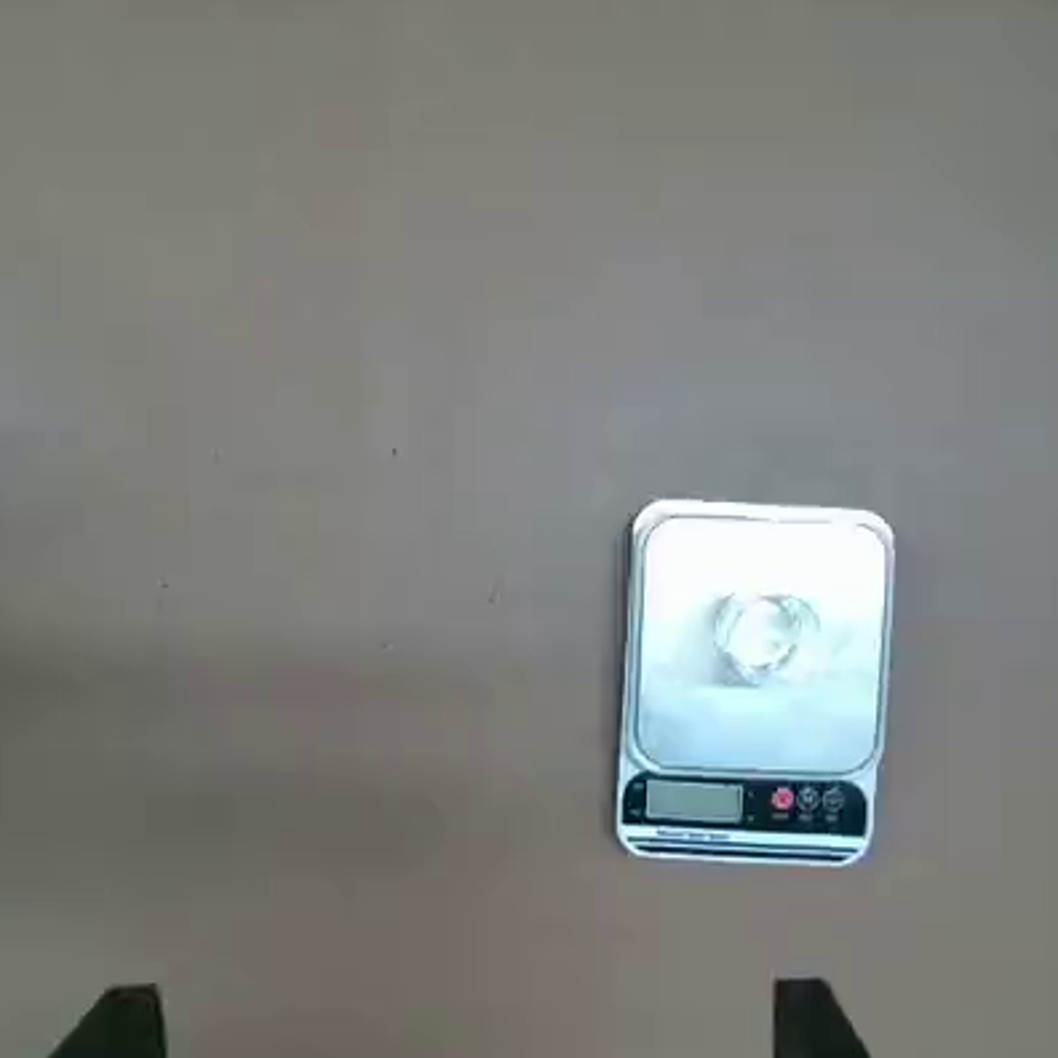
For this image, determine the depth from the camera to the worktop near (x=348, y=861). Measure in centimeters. Approximately 61.0 cm.
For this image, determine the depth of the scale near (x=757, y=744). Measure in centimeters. Approximately 57.4 cm.
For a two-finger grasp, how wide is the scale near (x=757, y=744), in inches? It measures about 5.8 in.
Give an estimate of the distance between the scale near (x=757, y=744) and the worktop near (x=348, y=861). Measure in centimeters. Looks like 24.7 cm.
